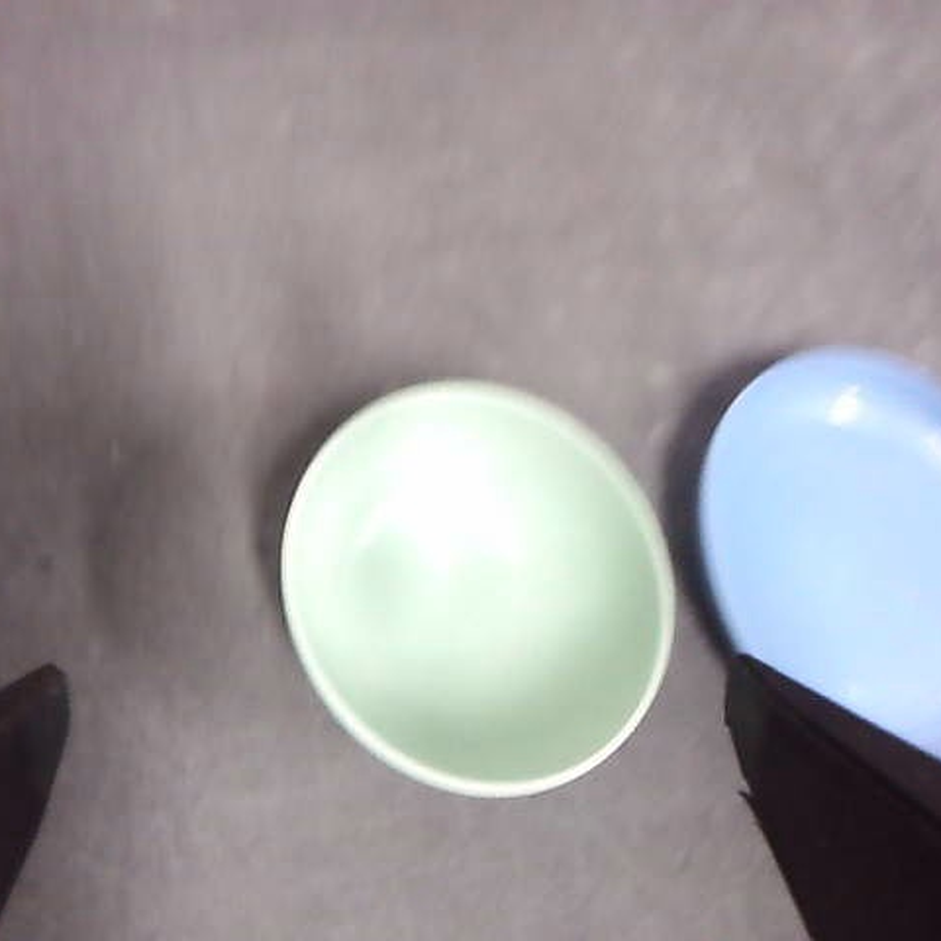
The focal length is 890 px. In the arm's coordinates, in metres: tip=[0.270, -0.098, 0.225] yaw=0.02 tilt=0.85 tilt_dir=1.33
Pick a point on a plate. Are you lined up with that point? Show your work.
Plate: at (857, 551)
Going straight down, the gripper lands at: (238, 814)
Error right in the picture ~ 0.271 m
Error up in the picture ~ 0.117 m
Picture right, in the arm's axes = (cos(yaw), sin(yaw)) = (cos(0.02), sin(0.02)) = (1.000, 0.020)
Picture up, in the arm's axes = (-sin(yaw), cos(yaw)) = (-0.020, 1.000)
Move = error right * picture right + error up * picture up = 0.271 * (1.000, 0.020) + 0.117 * (-0.020, 1.000) = (0.269, 0.122) m
New position = tip + move = (0.270, -0.098) + (0.269, 0.122) = (0.539, 0.024) m
Length of the move = sqrt(0.269**2 + 0.122**2) = 0.295 m
Lined up (within 0.02 m)? 0.295 >= 0.02, so no
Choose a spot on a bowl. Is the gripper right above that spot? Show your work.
Bowl: at (479, 585)
Going straight down, the gripper lands at: (238, 814)
Error right in the picture ~ 0.087 m
Error up in the picture ~ 0.084 m
Picture right, in the arm's axes = (cos(yaw), sin(yaw)) = (cos(0.02), sin(0.02)) = (1.000, 0.020)
Picture up, in the arm's axes = (-sin(yaw), cos(yaw)) = (-0.020, 1.000)
Move = error right * picture right + error up * picture up = 0.087 * (1.000, 0.020) + 0.084 * (-0.020, 1.000) = (0.085, 0.086) m
New position = tip + move = (0.270, -0.098) + (0.085, 0.086) = (0.355, -0.012) m
Length of the move = sqrt(0.085**2 + 0.086**2) = 0.121 m
Lined up (within 0.02 m)? 0.121 >= 0.02, so no
